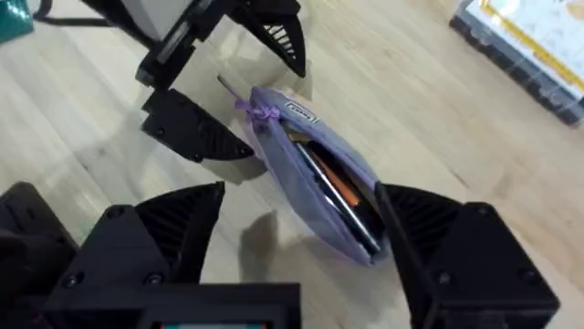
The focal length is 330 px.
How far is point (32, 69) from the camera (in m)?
0.45
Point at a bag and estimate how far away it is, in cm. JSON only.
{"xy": [280, 120], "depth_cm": 32.4}
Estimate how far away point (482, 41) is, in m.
0.40
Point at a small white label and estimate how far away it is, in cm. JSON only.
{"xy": [293, 105], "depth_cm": 33.8}
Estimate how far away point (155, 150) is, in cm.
41.5
